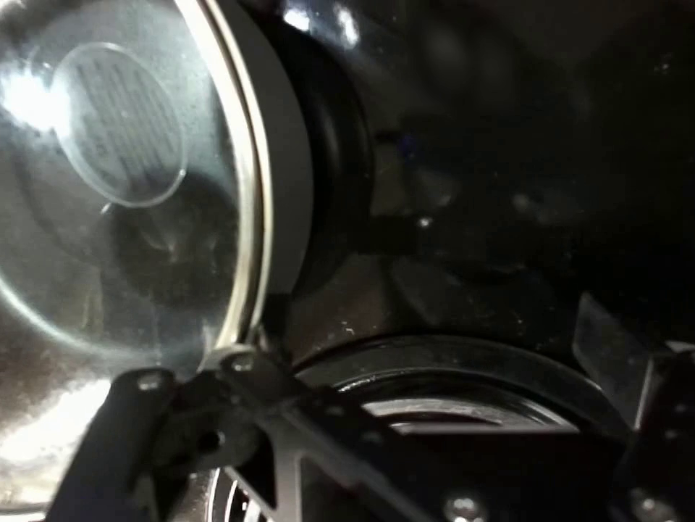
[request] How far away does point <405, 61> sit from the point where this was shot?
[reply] about 0.209 meters
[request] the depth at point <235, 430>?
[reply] about 0.114 meters
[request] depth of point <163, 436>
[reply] about 0.096 meters
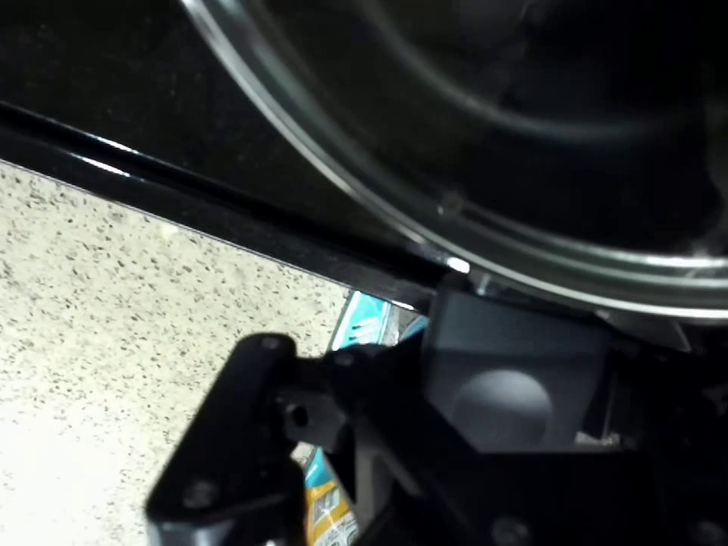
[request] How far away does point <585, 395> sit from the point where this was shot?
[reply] about 0.102 meters
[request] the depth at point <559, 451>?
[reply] about 0.098 meters
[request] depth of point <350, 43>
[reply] about 0.187 meters
